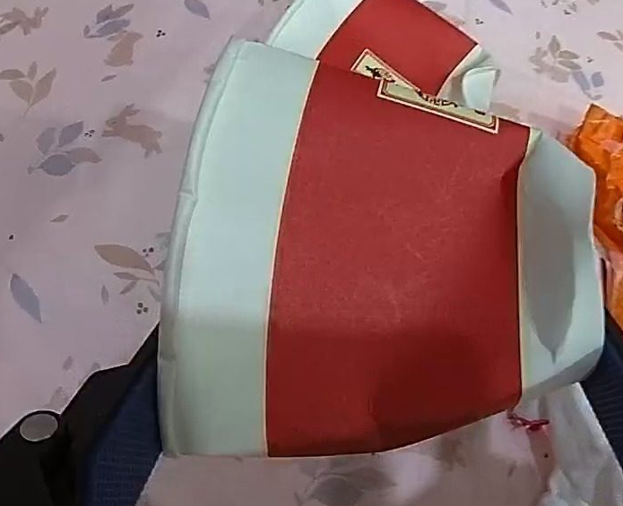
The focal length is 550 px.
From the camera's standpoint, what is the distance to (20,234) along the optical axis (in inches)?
7.75

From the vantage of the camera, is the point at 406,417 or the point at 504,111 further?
the point at 504,111

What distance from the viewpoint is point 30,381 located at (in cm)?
17.8

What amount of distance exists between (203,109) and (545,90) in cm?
20.6

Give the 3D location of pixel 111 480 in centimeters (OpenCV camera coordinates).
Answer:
(-3.3, 3.8, 8.1)

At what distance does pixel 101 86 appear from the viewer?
0.225 metres

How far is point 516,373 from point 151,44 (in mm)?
214

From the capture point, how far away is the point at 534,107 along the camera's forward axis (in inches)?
9.65

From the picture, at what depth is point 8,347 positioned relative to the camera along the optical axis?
0.593 feet

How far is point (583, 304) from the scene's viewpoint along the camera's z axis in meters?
0.097

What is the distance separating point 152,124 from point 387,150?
143mm

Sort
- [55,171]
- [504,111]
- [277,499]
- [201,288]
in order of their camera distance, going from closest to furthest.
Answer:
[201,288]
[277,499]
[55,171]
[504,111]

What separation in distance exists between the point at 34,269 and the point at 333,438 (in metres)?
0.145

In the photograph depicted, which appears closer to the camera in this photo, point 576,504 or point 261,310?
point 261,310

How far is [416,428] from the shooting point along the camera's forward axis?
0.101 meters

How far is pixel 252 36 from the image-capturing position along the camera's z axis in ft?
0.787

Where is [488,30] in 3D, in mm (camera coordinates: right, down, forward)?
(92, -116, 262)

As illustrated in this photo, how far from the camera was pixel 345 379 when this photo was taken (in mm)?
101

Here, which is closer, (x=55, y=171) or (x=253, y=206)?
(x=253, y=206)

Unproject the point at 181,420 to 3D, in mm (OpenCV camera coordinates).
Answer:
(-25, 32, 100)

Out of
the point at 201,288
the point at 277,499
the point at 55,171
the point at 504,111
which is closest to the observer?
the point at 201,288

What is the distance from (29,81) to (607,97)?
293 millimetres
